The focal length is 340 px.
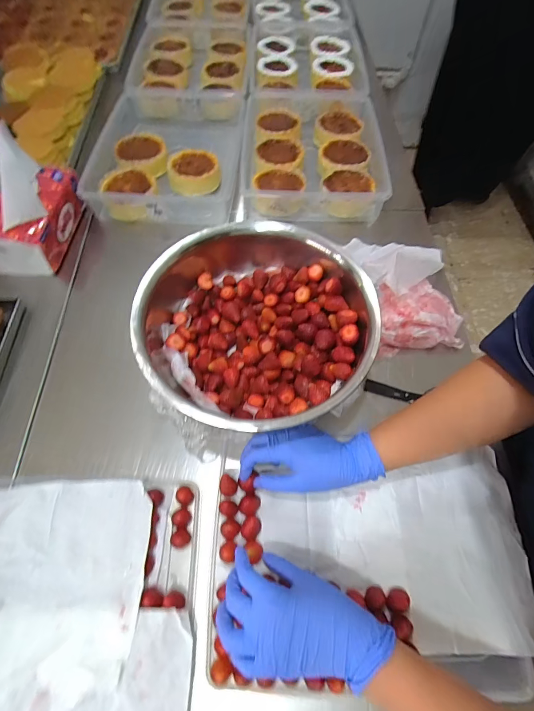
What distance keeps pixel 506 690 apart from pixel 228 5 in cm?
161.5

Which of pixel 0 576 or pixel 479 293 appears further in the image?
pixel 479 293

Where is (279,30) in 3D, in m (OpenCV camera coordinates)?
(0.035, -0.939, 0.996)

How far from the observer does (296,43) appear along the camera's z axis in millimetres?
993

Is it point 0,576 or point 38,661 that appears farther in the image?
point 0,576

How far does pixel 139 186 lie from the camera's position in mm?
703

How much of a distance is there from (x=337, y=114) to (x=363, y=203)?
323 millimetres

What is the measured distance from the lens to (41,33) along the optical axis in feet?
3.117

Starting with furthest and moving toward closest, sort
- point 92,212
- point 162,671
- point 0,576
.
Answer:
point 92,212, point 0,576, point 162,671

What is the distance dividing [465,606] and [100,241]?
84.0 cm

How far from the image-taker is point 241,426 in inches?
14.82

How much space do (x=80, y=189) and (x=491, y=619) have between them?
2.942ft

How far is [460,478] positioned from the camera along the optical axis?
463 mm

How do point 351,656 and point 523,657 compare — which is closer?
point 351,656

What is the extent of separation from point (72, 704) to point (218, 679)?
14.0 centimetres

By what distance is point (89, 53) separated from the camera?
87.3cm

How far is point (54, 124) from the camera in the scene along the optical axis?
0.742 meters

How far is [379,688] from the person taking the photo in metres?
0.287

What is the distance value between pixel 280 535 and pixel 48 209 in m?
0.637

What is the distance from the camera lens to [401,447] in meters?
0.396

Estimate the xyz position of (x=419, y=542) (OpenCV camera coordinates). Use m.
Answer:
(0.189, 0.232, 0.426)

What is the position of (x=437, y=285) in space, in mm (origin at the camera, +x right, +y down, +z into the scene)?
(303, -125, 613)

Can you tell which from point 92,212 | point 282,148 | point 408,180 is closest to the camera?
point 92,212
